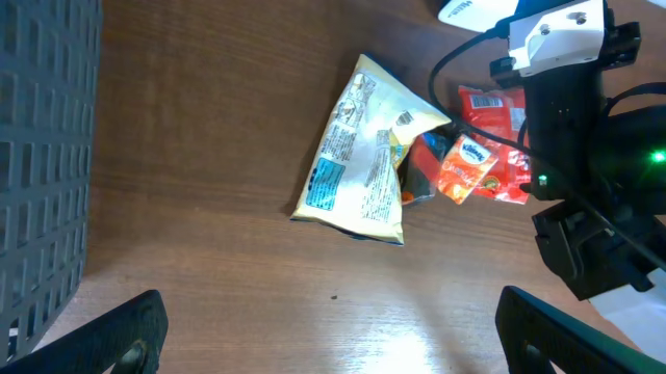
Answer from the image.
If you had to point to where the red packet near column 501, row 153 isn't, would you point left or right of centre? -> left
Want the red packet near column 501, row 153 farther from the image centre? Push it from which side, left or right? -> left
